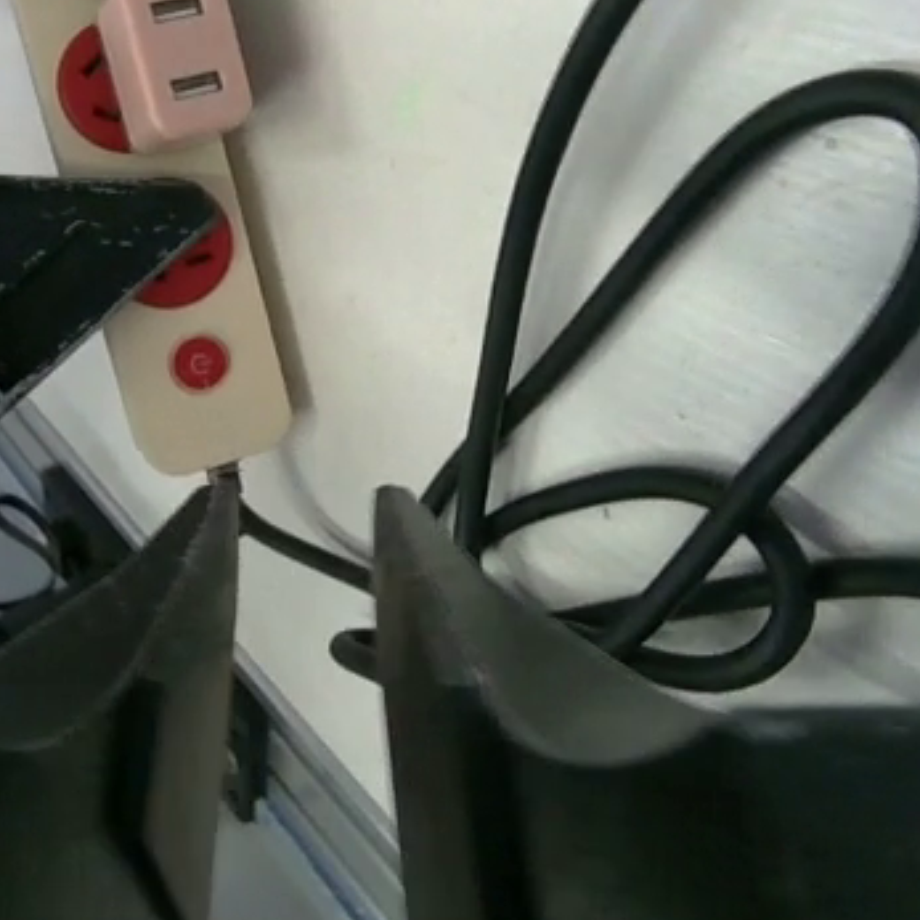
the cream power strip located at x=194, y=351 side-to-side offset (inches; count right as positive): -1.3
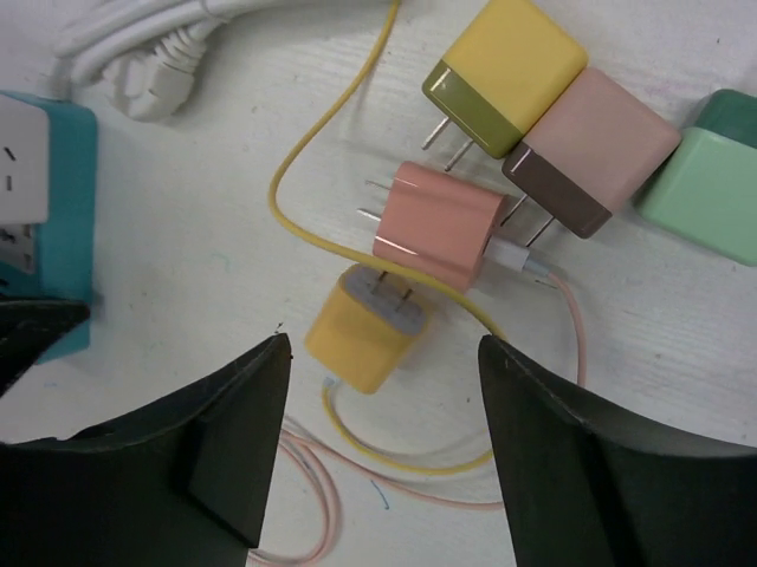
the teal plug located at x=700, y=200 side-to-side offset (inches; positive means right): 4.0
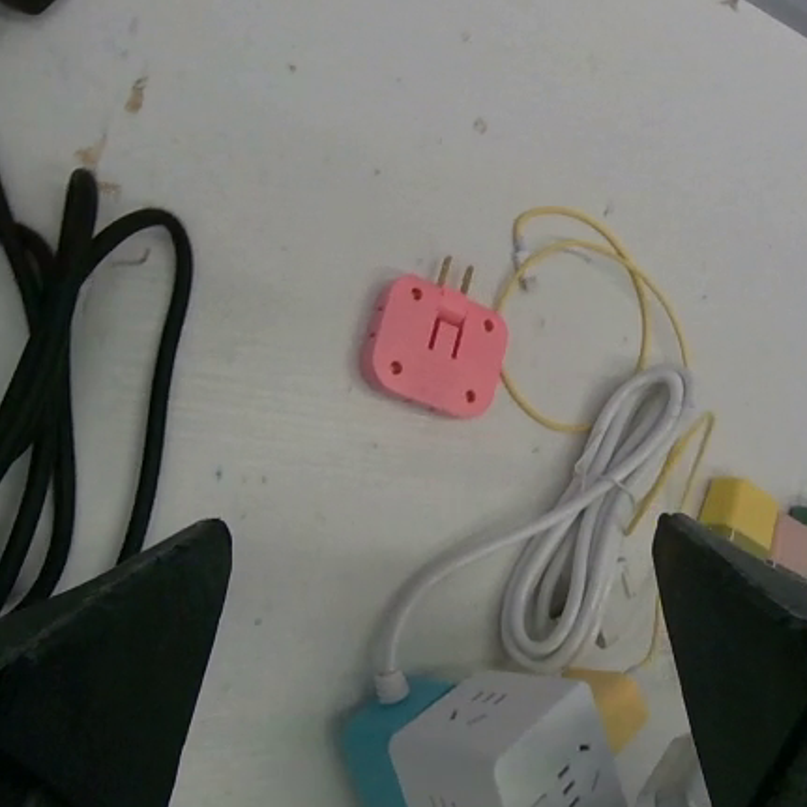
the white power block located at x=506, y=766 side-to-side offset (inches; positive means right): 0.6
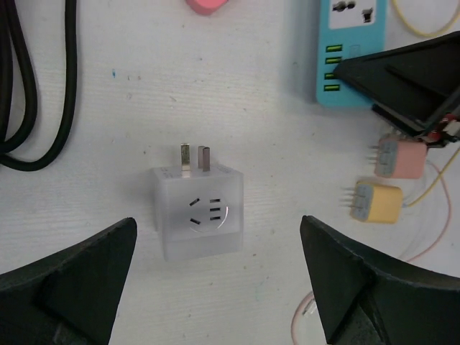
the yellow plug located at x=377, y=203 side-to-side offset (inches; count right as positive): 6.2
